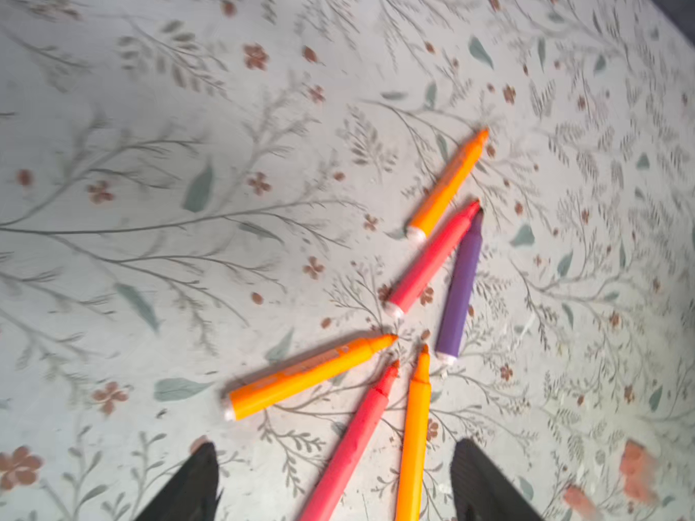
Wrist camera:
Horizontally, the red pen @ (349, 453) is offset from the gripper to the right.
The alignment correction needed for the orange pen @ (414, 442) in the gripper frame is 0.057 m right and 0.126 m down.
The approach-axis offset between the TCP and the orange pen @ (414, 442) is 0.101 m.
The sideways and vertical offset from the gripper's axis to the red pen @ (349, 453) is 0.011 m right and 0.114 m down.
